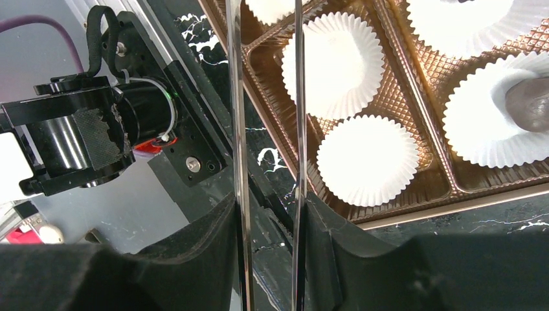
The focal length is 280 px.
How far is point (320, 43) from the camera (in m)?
0.202
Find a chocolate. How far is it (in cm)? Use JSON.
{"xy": [527, 96], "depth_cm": 17.5}
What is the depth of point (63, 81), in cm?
20.5
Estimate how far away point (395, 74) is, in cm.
19.2
